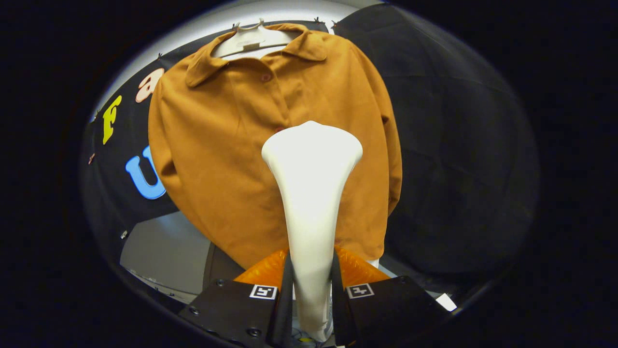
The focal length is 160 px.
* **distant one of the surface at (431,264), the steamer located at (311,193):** the surface at (431,264)
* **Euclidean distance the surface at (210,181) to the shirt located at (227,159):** 4.6cm
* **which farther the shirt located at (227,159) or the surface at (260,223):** the surface at (260,223)
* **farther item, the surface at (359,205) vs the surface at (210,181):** the surface at (359,205)
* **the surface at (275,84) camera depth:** 17.4cm
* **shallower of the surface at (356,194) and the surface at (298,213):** the surface at (298,213)
